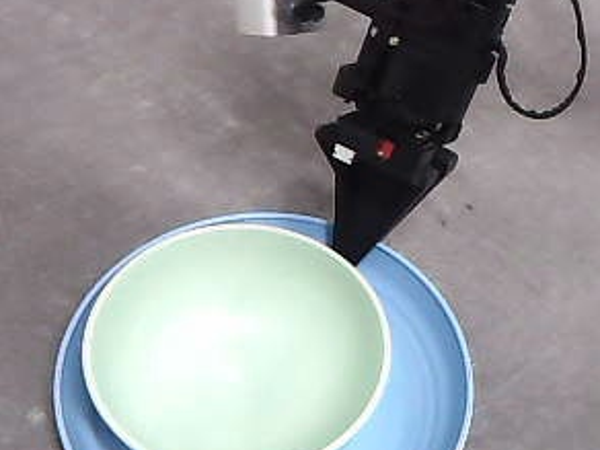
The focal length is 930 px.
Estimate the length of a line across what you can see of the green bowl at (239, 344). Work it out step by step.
True span ≈ 14.2 cm
Edge pixels: (83, 355), (389, 355)
Span in the image = 389 - 83 = 306 px
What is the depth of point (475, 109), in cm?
65.9
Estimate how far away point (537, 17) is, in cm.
74.6
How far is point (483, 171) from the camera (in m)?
0.615
